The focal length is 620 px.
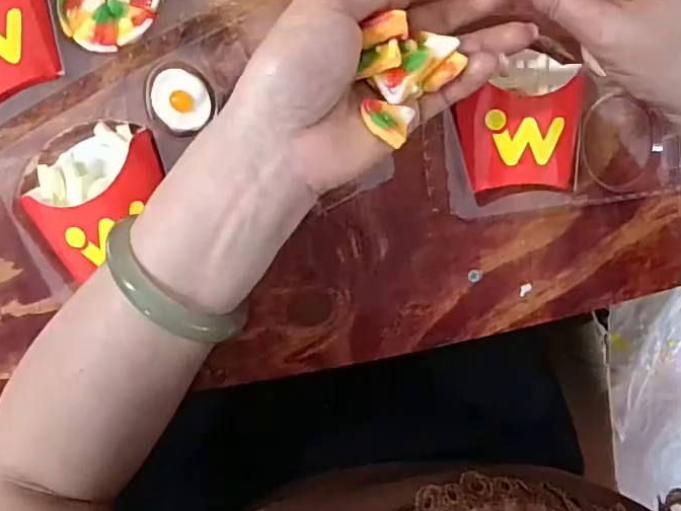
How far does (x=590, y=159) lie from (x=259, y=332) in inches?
8.89

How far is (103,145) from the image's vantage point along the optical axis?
12.26 inches

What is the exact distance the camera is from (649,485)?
645 mm

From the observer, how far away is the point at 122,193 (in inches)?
11.64

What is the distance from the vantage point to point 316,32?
22.5 cm

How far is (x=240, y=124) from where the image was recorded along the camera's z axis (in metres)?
0.235

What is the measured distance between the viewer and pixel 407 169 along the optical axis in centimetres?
34.5

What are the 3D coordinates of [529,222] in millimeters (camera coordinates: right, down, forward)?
(114, -20, 365)

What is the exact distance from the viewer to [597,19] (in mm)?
239

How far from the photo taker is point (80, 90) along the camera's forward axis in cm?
30.7

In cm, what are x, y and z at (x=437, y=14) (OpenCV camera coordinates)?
(4.5, -11.4, 27.6)

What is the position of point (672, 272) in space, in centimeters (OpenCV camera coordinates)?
(23.1, 1.5, 39.0)

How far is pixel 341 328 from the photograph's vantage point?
1.175 ft
